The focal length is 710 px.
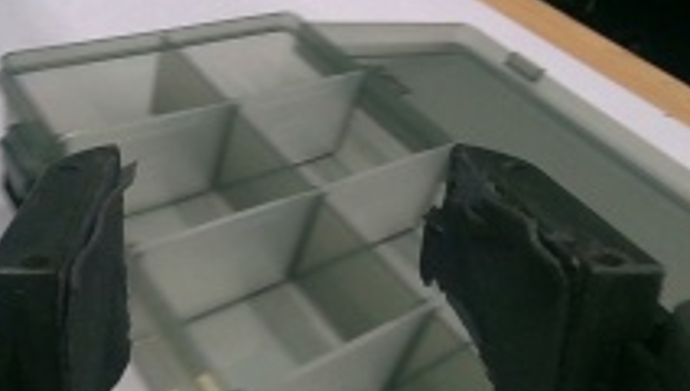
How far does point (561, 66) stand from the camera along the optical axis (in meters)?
0.424

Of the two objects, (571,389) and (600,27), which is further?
(600,27)

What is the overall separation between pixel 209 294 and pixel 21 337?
15.1 cm

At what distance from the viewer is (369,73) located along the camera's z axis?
278 millimetres

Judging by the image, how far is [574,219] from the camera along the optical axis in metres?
0.084

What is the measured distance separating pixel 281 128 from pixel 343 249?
7.1 cm

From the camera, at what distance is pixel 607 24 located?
196.6 cm

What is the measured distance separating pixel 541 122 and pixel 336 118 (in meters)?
0.131

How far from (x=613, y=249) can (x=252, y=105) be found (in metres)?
0.183

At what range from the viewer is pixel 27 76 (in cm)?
22.7

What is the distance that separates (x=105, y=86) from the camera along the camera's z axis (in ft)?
0.840

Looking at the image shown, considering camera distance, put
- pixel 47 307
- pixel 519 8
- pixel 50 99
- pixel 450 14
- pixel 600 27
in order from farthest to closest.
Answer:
1. pixel 600 27
2. pixel 519 8
3. pixel 450 14
4. pixel 50 99
5. pixel 47 307

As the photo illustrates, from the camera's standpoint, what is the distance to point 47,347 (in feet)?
0.216

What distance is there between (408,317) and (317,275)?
0.051 metres

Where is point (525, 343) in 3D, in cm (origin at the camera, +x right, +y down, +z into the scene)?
(2.0, 1.6, 8.4)

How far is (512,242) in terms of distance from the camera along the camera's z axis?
87 millimetres

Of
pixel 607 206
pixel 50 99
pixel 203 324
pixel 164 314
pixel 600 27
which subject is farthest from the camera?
pixel 600 27

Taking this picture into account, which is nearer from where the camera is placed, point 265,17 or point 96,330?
point 96,330

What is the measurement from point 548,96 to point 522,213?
0.319 metres

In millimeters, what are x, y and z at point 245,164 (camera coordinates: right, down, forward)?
(-35, -11, 245)

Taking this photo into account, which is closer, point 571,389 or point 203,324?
point 571,389

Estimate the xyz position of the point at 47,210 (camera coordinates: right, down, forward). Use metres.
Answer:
(-0.033, 0.002, 0.075)

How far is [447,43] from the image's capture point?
1.298ft
